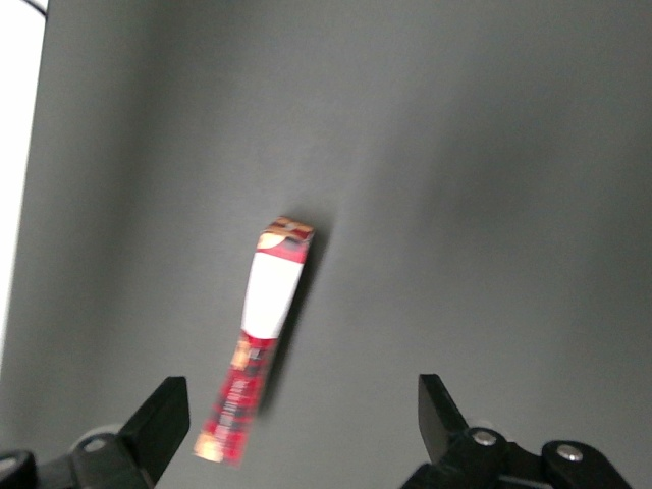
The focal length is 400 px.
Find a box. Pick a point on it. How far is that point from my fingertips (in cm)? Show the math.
Where the fingertips would meet: at (299, 376), depth ~ 16.3 cm
Box: at (259, 335), depth ~ 36.4 cm
Forward = object depth - fingertip depth = 36.4 - 16.3 = 20.1 cm
Right of the fingertips ~ -5.2 cm
Down from the fingertips ~ 2.7 cm
Total distance = sqrt(forward**2 + right**2 + down**2) = sqrt(20.1**2 + (-5.2)**2 + 2.7**2) = 20.9 cm
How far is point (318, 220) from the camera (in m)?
0.413
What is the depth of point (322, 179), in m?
0.404
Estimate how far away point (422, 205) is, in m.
0.401
